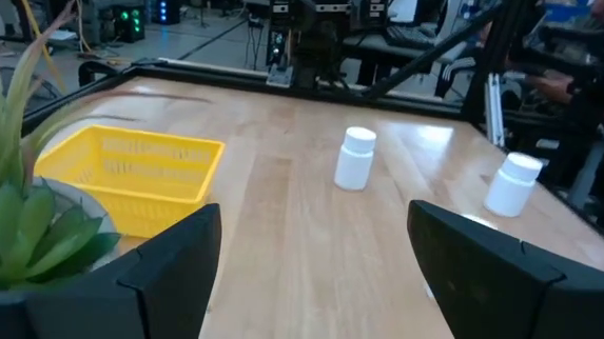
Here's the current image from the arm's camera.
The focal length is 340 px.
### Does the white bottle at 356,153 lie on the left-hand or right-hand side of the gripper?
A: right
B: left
A

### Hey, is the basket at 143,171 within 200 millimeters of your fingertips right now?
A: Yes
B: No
B

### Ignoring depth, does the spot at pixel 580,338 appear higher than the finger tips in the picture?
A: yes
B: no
B

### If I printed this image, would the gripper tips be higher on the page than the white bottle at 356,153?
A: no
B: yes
A

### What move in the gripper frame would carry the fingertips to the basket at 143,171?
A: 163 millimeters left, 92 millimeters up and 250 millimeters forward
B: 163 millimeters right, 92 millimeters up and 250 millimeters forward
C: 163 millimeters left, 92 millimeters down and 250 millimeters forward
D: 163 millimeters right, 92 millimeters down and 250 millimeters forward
C

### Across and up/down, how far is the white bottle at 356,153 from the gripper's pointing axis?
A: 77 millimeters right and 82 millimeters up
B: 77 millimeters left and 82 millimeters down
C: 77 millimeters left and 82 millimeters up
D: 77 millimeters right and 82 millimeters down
D

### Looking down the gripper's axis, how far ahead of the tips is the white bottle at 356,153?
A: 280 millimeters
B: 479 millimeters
A

